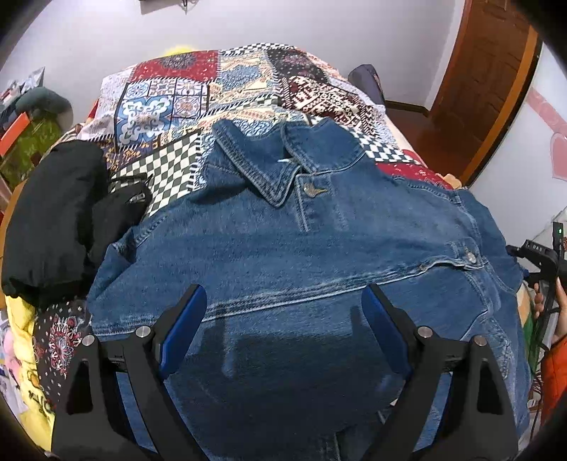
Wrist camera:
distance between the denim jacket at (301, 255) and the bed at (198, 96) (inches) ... 18.3
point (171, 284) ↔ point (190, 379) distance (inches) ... 3.1
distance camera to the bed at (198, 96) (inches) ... 16.5
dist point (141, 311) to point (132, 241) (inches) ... 3.6
